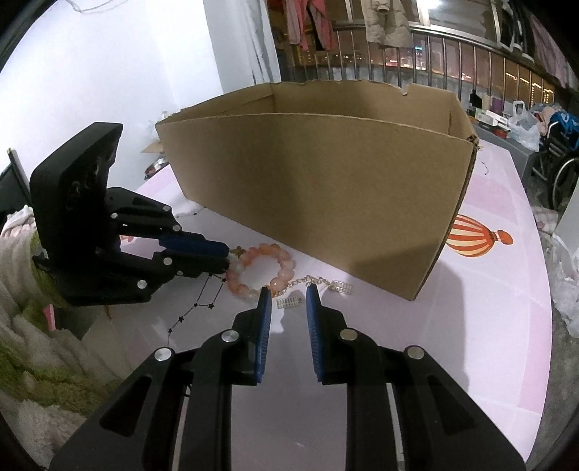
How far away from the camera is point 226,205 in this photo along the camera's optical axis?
218 millimetres

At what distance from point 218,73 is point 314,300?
4.602ft

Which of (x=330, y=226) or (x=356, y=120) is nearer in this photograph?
(x=356, y=120)

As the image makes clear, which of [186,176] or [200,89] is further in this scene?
[200,89]

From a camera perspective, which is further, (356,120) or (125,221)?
(125,221)

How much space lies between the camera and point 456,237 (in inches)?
6.44

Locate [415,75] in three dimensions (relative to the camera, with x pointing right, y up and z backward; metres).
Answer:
(1.197, 1.530, -1.387)

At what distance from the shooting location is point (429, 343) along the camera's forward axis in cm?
11.1

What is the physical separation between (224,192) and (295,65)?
2.60 meters

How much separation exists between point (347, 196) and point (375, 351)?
3.05 inches

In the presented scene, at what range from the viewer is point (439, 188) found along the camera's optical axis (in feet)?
0.25

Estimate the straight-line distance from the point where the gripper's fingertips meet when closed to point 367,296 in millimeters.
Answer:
58

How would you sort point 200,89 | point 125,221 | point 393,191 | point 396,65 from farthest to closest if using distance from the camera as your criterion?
point 396,65, point 200,89, point 125,221, point 393,191

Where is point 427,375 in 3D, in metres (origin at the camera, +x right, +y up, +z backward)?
(0.047, -0.045, -0.053)

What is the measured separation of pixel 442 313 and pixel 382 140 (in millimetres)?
124

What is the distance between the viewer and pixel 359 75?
5.659ft

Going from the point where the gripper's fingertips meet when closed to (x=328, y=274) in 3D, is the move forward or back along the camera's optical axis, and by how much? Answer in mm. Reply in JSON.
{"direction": "forward", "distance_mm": 36}

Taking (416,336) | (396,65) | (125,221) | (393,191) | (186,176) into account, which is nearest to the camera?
(393,191)

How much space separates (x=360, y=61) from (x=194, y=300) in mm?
2440

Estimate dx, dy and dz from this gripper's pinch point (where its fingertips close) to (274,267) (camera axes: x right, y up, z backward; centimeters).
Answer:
(-1.1, 1.5, -4.8)

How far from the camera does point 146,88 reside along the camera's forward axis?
1.06 m

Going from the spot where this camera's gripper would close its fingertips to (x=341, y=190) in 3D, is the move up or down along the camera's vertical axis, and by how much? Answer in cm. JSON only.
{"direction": "up", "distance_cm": 6.3}

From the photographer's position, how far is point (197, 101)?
1.23 m

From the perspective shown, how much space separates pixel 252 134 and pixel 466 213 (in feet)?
0.74

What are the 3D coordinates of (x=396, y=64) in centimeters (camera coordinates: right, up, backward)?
(103.4, 164.8, -140.9)

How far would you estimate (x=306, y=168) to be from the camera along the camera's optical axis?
0.12 m

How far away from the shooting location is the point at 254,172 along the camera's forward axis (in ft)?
0.49
